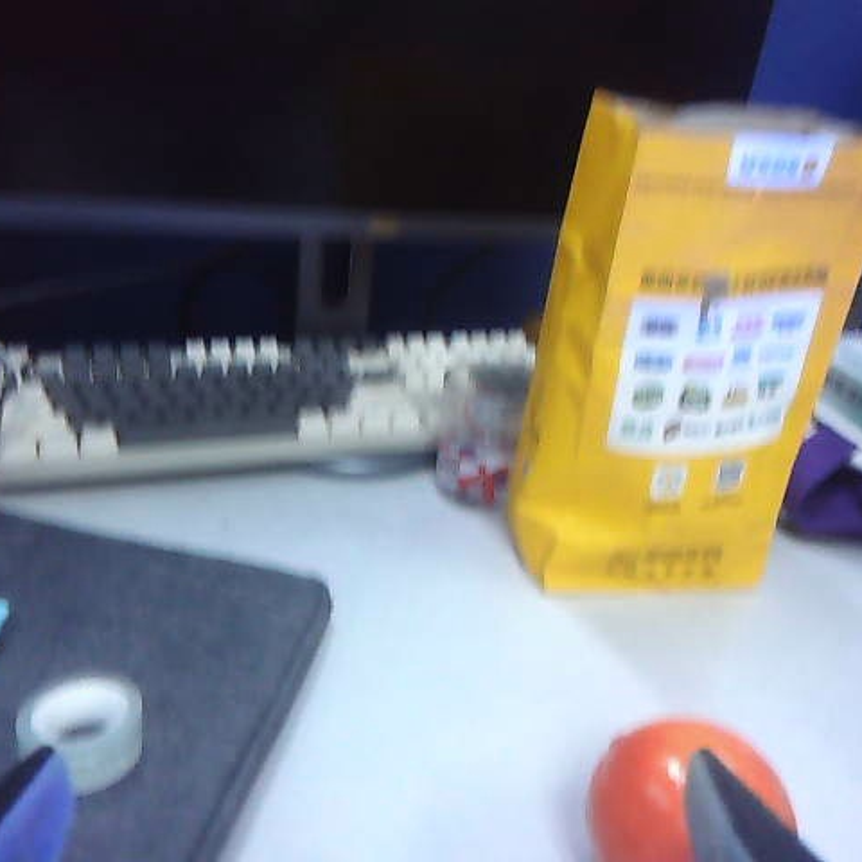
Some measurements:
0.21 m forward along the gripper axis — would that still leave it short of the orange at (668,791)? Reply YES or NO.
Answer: NO.
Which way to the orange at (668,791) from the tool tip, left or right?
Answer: Right.
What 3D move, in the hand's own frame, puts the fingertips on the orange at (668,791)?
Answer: Right by 0.086 m; down by 0.175 m; forward by 0.131 m.
